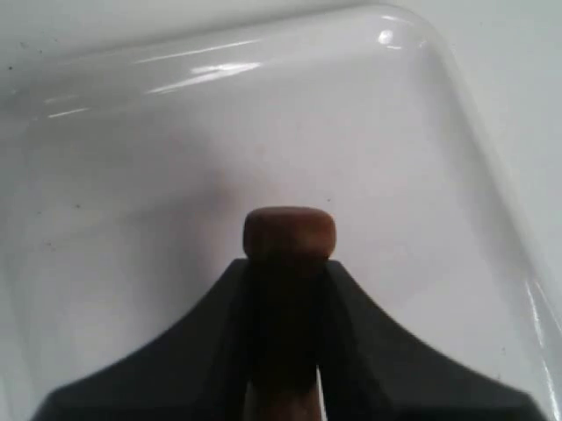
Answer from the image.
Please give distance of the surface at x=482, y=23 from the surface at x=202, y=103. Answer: Around 14.1 cm.
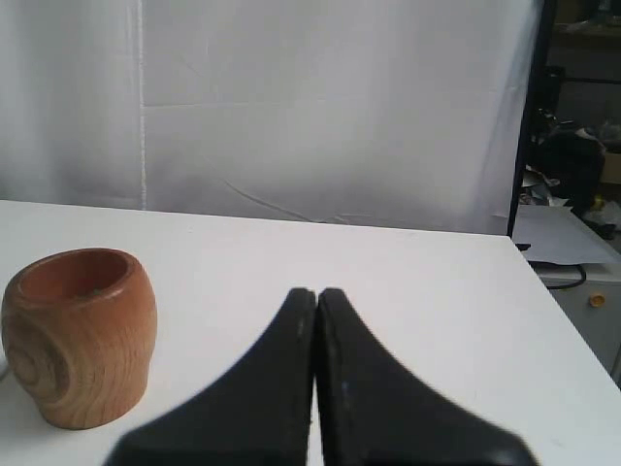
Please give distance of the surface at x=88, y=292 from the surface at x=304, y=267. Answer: Around 26.5 cm.
